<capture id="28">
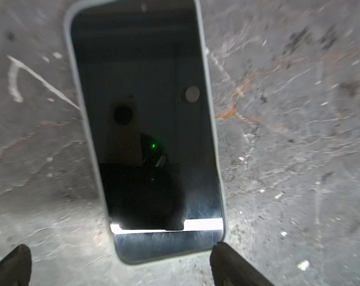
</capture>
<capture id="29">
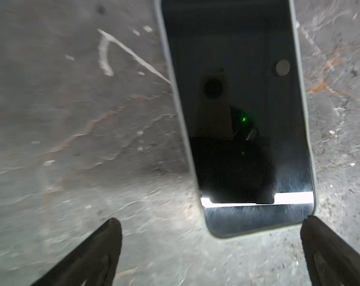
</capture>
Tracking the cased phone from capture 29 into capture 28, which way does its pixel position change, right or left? left
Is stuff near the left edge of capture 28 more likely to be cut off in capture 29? no
